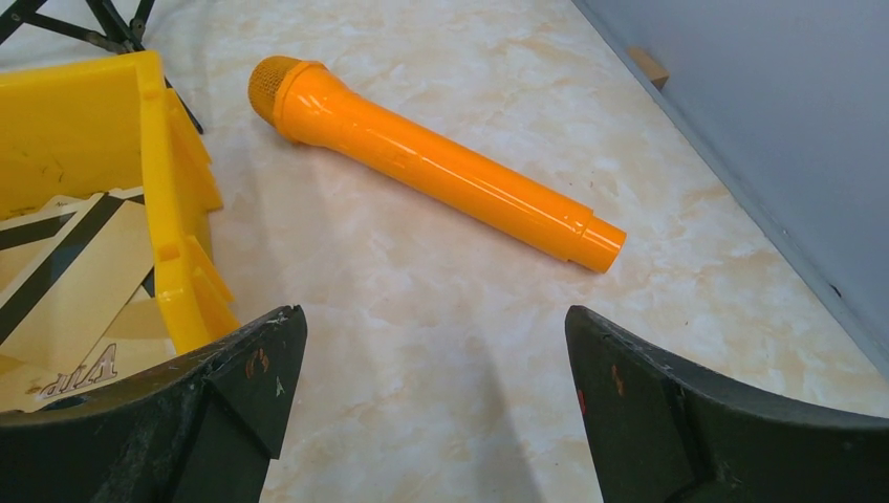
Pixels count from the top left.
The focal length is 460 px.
Prompt: Is the yellow bin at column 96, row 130 found on the right side of the jaws from the camera's view?
Response: No.

Prompt: How far into the scene is the yellow bin, counting from the camera, in mm?
Response: 220

